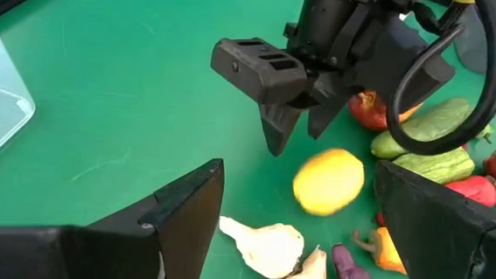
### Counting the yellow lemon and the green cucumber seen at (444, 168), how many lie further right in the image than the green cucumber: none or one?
none

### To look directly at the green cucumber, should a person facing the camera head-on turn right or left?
left

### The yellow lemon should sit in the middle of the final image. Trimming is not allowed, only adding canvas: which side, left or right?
right

